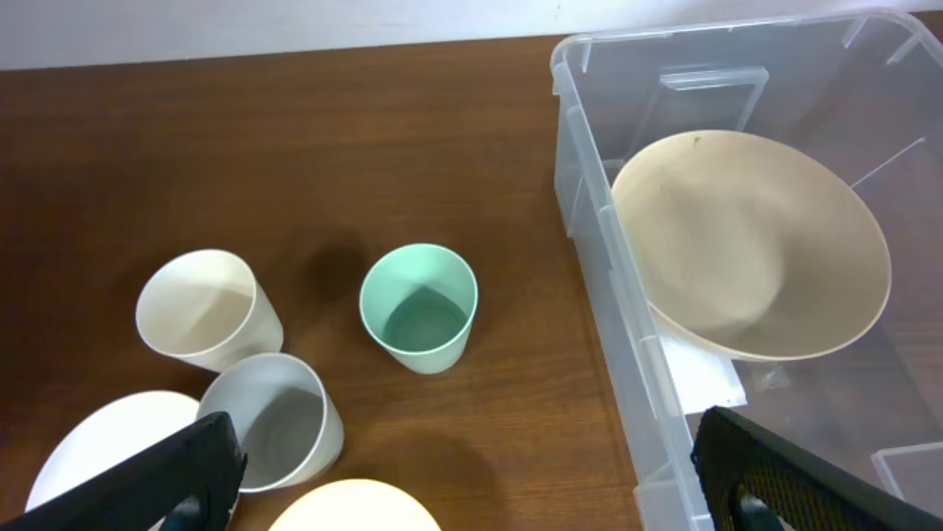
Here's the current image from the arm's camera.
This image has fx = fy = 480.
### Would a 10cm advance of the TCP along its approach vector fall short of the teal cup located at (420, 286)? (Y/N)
Y

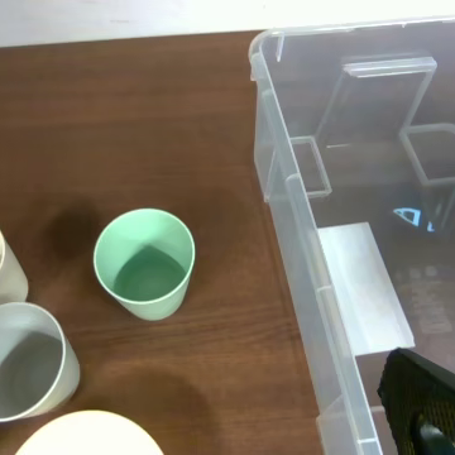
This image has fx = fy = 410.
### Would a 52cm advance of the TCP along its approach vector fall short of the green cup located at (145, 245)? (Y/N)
N

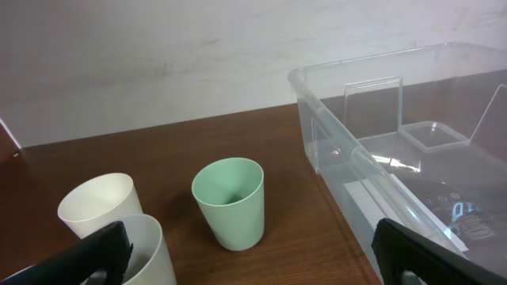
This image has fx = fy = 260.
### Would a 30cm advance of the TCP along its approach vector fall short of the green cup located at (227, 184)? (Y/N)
N

